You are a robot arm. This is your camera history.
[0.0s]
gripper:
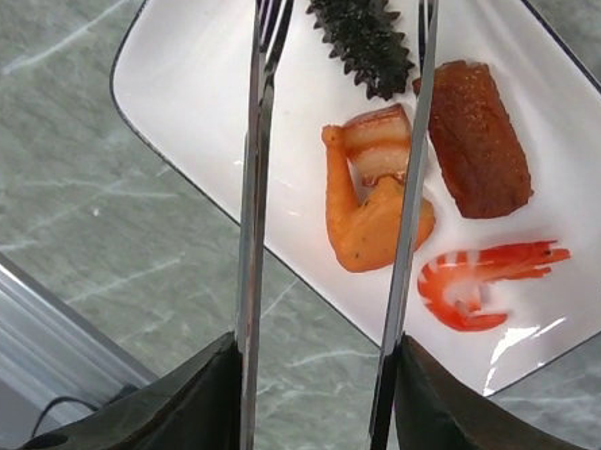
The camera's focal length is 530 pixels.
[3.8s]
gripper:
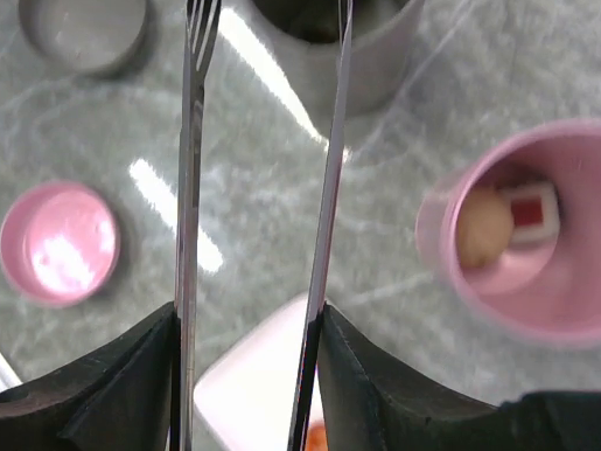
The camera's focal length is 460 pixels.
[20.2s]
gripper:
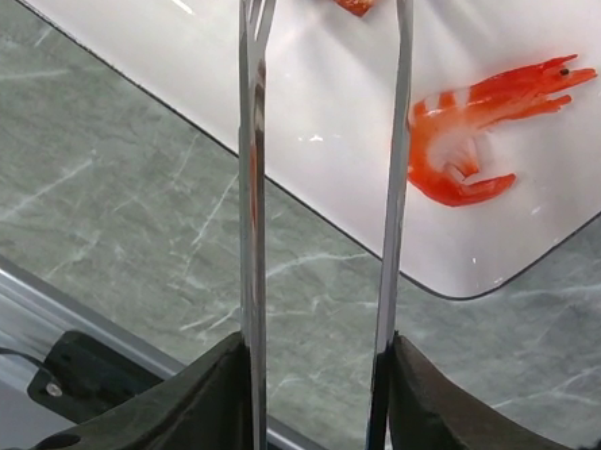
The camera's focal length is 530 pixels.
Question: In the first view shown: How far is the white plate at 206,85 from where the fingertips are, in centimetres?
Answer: 15.4 cm

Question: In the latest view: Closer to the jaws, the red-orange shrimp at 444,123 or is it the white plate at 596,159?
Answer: The red-orange shrimp

